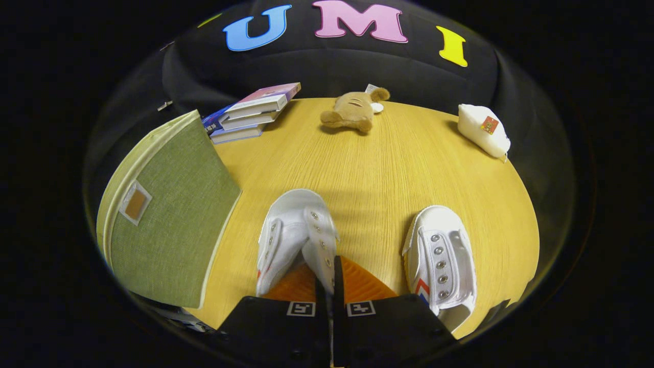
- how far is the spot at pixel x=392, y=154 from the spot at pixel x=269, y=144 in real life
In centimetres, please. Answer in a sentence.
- The distance separating the spot at pixel x=269, y=144 and the spot at pixel x=392, y=154 is roughly 27.1cm.
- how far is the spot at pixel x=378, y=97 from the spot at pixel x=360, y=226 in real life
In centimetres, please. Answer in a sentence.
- The distance separating the spot at pixel x=360, y=226 and the spot at pixel x=378, y=97 is roughly 42.2cm.
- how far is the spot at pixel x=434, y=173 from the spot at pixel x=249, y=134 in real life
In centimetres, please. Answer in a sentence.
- The distance separating the spot at pixel x=249, y=134 and the spot at pixel x=434, y=173 is roughly 44.3cm.
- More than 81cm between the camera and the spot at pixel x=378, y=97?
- no
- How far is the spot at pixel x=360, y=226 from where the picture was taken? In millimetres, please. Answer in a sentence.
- The distance between the lens and the spot at pixel x=360, y=226 is 213mm.
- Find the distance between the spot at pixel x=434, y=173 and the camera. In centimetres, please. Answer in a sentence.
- The spot at pixel x=434, y=173 has a depth from the camera of 27.0cm.
